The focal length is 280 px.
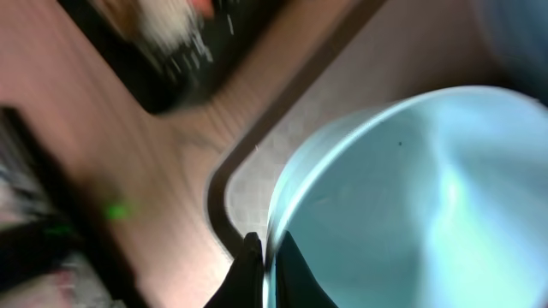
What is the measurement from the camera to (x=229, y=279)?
0.067 metres

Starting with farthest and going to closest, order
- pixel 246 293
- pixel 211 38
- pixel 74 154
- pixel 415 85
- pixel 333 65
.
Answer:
pixel 74 154 → pixel 211 38 → pixel 333 65 → pixel 415 85 → pixel 246 293

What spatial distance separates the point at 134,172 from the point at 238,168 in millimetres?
131

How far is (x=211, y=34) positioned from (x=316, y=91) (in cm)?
10.7

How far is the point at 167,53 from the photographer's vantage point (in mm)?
260

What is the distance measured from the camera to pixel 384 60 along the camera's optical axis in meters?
0.186

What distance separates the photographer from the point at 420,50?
6.95 inches

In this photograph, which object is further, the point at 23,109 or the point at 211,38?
the point at 23,109

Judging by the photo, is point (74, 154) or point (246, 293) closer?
point (246, 293)

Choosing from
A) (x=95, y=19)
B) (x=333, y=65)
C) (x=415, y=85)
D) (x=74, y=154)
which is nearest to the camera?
(x=415, y=85)

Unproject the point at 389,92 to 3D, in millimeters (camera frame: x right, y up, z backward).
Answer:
(79, 41, -187)

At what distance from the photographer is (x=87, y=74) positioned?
312mm

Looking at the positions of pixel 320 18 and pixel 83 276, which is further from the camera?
pixel 83 276

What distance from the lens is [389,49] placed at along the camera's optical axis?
0.604ft

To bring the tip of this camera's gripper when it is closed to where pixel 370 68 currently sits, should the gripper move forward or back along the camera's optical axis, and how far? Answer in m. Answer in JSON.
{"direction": "forward", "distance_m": 0.095}

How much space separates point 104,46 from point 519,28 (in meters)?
0.314

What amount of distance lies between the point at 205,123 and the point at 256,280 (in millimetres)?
198

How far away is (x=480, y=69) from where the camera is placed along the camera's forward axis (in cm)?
16.5

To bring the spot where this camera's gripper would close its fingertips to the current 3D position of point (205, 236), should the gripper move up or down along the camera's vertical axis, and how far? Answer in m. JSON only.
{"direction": "down", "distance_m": 0.045}

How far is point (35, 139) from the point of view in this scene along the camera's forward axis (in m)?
0.365

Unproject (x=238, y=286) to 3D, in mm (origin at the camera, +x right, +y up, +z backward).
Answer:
(-8, -31, -63)

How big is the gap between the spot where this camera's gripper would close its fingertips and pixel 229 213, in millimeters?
159

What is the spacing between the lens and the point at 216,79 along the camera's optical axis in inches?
9.13

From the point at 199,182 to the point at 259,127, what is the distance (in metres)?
0.082

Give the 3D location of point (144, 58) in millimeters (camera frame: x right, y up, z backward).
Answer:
(-125, 93, -271)

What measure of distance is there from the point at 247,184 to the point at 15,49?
0.380 metres

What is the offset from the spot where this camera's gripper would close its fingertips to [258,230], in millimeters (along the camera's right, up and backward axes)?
(-11, -31, -142)
